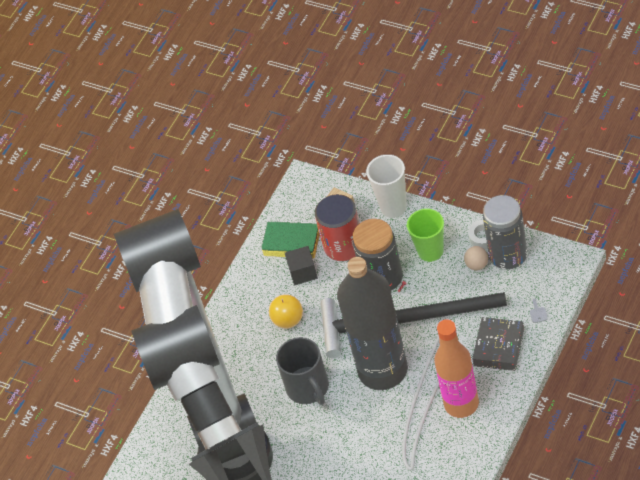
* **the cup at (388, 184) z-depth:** 12.0 feet
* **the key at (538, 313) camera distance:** 11.7 feet
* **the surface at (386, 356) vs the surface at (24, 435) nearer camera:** The surface at (386, 356)
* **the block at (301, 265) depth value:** 12.0 feet
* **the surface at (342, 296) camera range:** 11.0 feet
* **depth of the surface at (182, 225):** 10.0 feet
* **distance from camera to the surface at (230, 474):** 11.3 feet
